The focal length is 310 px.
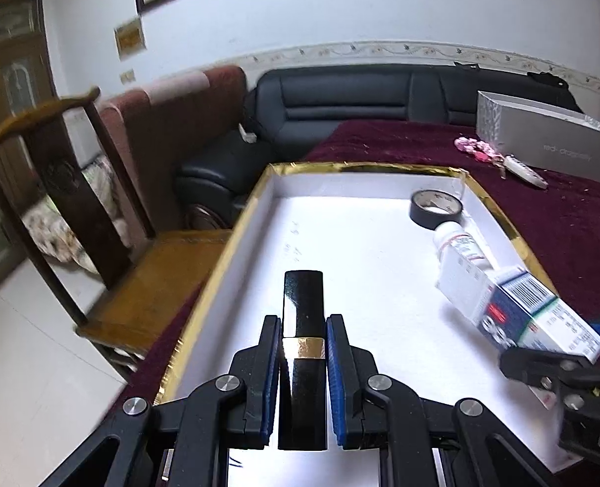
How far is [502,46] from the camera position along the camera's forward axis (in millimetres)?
1082

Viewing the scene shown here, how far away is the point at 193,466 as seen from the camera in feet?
0.150

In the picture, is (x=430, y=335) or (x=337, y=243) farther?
(x=337, y=243)

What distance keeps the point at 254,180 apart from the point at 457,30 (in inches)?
51.85

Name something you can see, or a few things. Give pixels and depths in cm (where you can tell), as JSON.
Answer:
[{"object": "barcode", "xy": [530, 292], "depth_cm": 12.0}, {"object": "gold band", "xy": [304, 348]}, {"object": "wooden chair", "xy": [66, 210], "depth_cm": 54.7}, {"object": "white pill bottle", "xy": [459, 243]}, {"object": "black tape roll", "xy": [437, 208]}]

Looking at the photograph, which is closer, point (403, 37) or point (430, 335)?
point (430, 335)

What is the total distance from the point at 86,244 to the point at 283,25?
4.930 ft

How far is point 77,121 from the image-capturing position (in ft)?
6.804

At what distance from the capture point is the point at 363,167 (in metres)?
0.316

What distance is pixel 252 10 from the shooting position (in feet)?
4.417

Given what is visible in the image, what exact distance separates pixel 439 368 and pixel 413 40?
165.4 centimetres

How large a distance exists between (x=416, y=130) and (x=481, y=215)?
1.186 ft

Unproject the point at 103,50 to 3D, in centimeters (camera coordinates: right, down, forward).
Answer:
(-154.7, -153.7, 165.5)

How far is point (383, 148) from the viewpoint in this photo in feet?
1.542

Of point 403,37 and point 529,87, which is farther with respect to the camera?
point 403,37

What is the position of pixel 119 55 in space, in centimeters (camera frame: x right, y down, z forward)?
(-135.6, -142.7, 166.6)

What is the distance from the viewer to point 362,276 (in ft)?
0.746

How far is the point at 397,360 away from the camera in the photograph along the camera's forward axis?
16.5 cm
